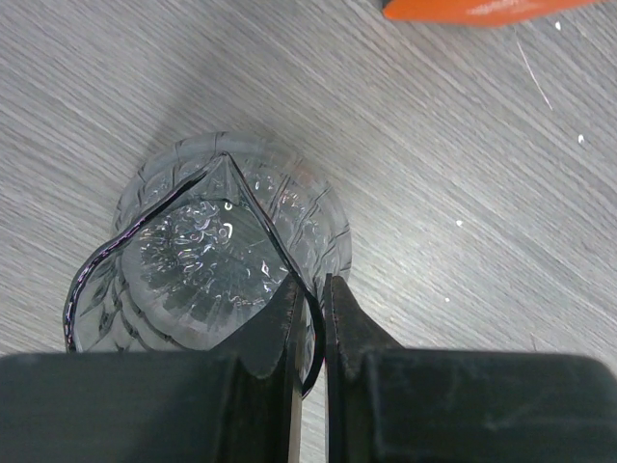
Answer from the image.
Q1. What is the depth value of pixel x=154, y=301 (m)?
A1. 0.183 m.

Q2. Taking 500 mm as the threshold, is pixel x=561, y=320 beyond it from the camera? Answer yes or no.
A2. No.

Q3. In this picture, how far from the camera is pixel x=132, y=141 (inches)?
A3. 7.9 in.

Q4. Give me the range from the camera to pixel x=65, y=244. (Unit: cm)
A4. 21.5 cm.

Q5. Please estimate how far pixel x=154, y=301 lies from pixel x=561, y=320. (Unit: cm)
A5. 22.5 cm.

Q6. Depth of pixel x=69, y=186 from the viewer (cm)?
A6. 20.5 cm.

